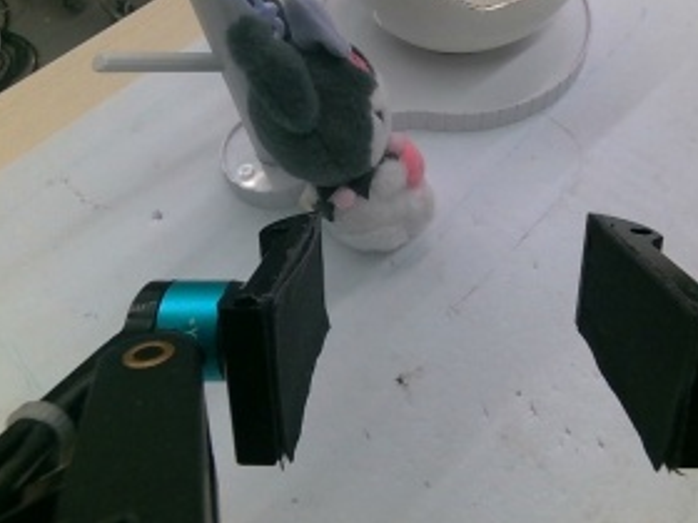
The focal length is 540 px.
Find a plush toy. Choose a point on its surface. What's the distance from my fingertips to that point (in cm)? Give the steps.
Where the fingertips would meet: at (447, 264), depth ~ 11.4 cm
Plush toy: at (317, 110), depth ~ 19.3 cm
Ahead = object depth - fingertip depth = 19.3 - 11.4 = 7.9 cm
Right of the fingertips ~ -3.9 cm
Down from the fingertips ~ -5.0 cm
Straight-line distance = sqrt(ahead**2 + right**2 + down**2) = sqrt(7.9**2 + (-3.9)**2 + (-5.0)**2) = 10.1 cm
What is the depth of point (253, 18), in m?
0.166
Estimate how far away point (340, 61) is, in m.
0.204
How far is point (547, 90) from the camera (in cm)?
30.2
